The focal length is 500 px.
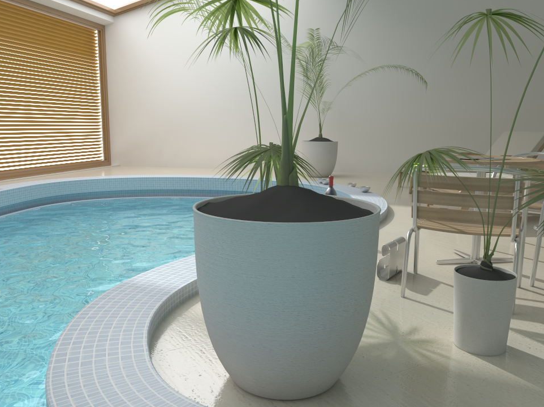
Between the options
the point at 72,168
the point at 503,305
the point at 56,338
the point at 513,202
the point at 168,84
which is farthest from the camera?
the point at 168,84

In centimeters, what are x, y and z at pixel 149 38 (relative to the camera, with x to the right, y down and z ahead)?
(-258, -348, 1059)

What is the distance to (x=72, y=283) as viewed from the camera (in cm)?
376

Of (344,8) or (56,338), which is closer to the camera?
(56,338)

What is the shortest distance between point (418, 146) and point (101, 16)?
688cm

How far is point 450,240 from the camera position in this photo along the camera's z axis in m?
4.13

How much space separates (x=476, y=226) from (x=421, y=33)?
7305 millimetres

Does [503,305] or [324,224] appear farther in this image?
[503,305]

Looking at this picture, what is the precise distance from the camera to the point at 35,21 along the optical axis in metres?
9.17

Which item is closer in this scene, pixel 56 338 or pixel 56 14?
pixel 56 338

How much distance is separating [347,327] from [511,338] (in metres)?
1.04

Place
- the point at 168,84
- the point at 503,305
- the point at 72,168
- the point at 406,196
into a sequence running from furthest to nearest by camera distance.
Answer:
the point at 168,84
the point at 72,168
the point at 406,196
the point at 503,305

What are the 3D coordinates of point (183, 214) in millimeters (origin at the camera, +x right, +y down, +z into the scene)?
(-1180, 144, 6688)

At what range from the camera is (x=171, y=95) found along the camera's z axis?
10.7 metres

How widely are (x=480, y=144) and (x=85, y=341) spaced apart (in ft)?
28.9

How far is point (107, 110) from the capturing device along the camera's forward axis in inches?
434

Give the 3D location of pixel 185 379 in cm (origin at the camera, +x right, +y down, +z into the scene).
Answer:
(-32, 65, 184)

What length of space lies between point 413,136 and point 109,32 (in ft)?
22.1

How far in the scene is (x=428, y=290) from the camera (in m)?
2.86

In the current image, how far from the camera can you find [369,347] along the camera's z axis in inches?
83.4

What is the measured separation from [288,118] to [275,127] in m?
8.57

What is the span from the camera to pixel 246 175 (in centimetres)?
933

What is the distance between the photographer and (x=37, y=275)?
3954mm
